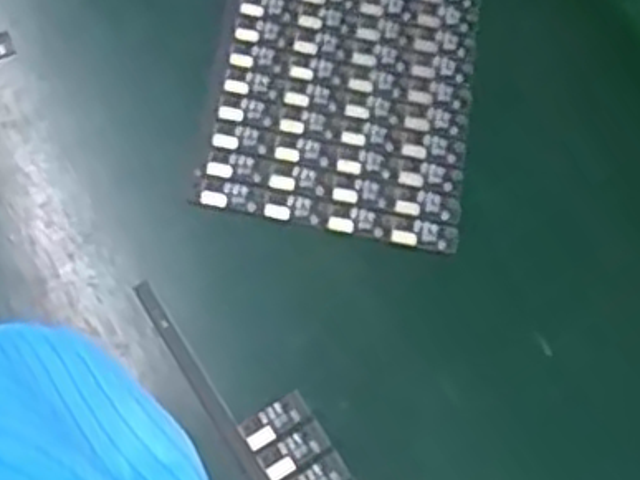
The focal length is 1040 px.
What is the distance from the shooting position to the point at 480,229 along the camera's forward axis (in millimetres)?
331

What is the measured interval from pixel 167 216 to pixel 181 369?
48 millimetres

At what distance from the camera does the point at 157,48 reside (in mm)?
337

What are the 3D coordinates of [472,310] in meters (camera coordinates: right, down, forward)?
(0.045, 0.021, 0.320)

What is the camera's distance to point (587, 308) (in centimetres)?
32.8

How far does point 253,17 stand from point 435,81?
0.209 feet

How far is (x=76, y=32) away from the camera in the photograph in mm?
338

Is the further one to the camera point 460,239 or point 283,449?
point 460,239

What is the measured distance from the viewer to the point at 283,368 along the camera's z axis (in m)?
0.302

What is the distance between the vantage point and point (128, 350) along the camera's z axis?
0.300m

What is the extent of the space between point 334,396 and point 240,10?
0.434ft

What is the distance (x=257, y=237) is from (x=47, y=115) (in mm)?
77

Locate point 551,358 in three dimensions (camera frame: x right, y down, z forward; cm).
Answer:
(6.8, 3.5, 31.8)

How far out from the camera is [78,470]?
8.25 inches

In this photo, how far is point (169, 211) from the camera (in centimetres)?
31.5

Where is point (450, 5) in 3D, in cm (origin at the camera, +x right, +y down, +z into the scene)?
(4.4, -8.0, 36.0)

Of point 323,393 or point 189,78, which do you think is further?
point 189,78

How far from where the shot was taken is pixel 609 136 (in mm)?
359

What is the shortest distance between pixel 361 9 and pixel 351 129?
0.151 ft

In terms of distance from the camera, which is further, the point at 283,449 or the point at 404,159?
the point at 404,159

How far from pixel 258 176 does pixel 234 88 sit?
3.2 cm
